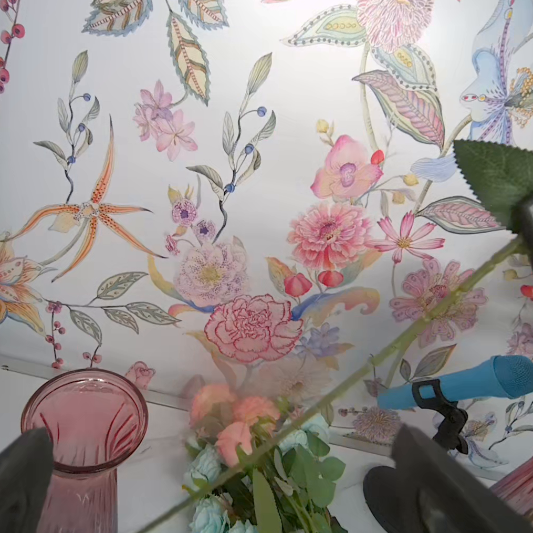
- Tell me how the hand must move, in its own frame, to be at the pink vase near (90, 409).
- left by 11.8cm; down by 17.2cm; forward by 15.8cm
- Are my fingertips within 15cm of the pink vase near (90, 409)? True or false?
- false
